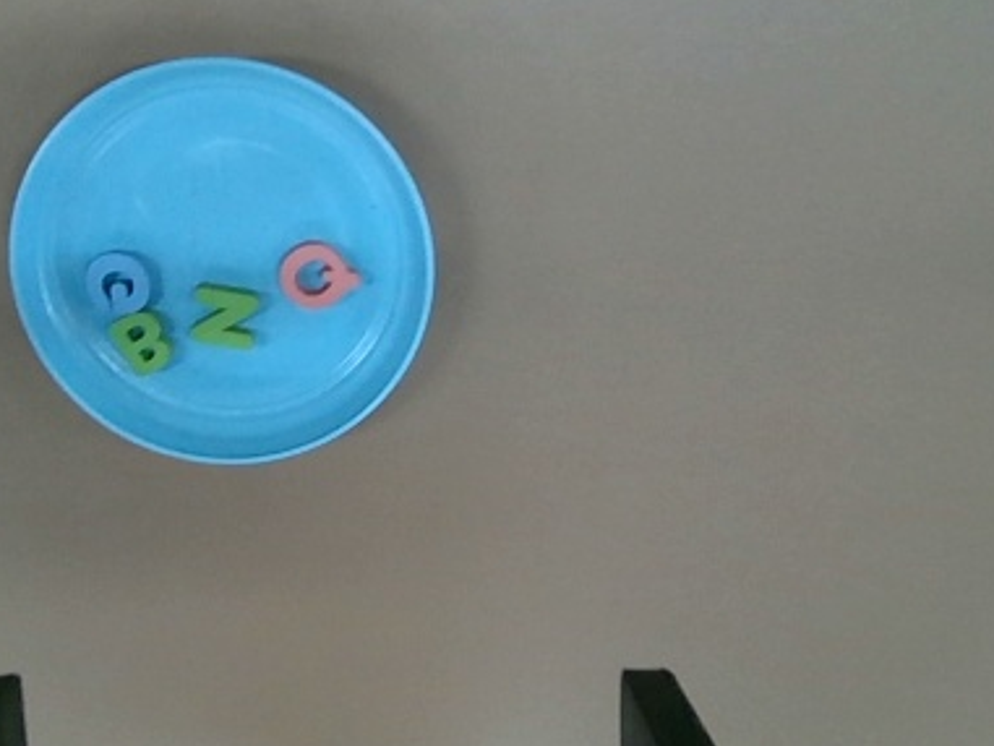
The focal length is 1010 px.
- Find the gripper displacement, left-right and up-down in the camera view, that aligns it with the blue plate seen at (223,251). Measure in cm.
= left 6.7 and up 5.6
- What is the depth gap between the gripper fingertips and the blue plate seen at (223,251), along the approach direction only in cm?
= 33.7
